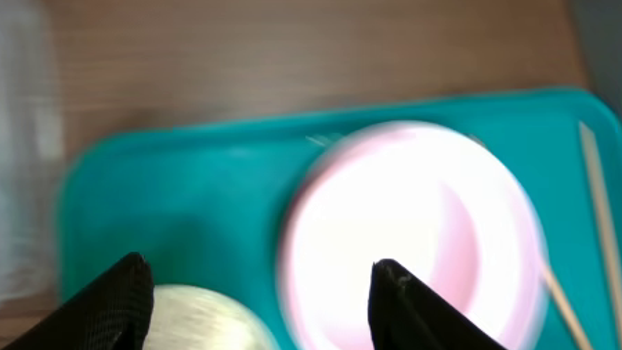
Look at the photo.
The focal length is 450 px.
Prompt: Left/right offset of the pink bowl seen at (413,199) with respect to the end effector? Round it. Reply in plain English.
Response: Taken left-right from the claw, the pink bowl is located 0.11 meters to the right.

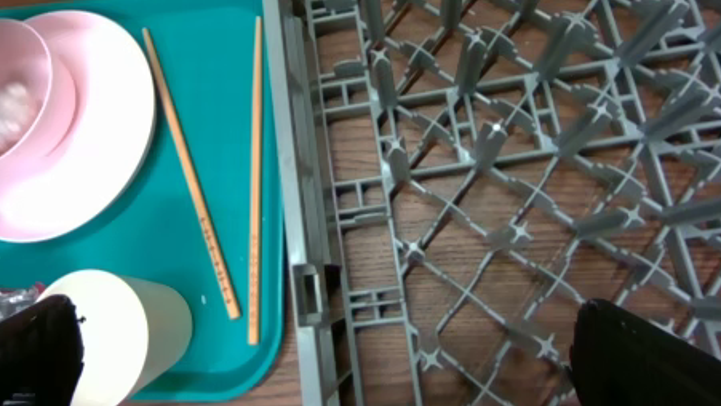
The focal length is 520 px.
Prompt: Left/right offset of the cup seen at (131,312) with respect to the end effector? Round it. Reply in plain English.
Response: Taken left-right from the claw, the cup seen at (131,312) is located 0.10 meters to the left.

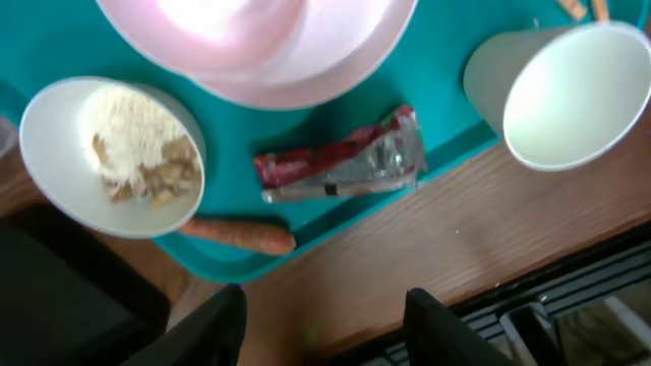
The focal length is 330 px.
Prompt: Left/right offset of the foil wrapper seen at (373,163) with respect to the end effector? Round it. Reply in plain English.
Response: Taken left-right from the claw, the foil wrapper is located 0.03 meters to the right.

